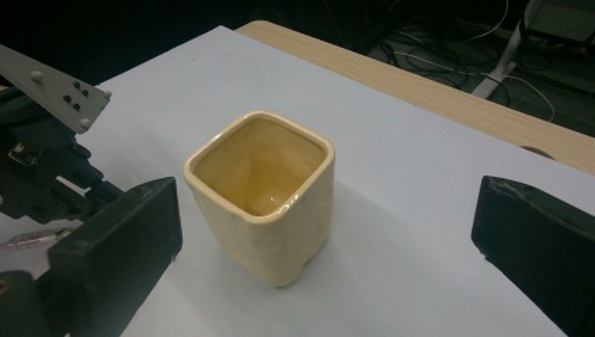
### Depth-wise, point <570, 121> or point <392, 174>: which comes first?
point <392, 174>

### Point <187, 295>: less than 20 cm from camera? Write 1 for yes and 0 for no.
0

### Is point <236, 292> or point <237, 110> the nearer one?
point <236, 292>

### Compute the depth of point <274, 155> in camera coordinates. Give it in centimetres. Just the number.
25

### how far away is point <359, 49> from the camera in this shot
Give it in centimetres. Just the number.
164

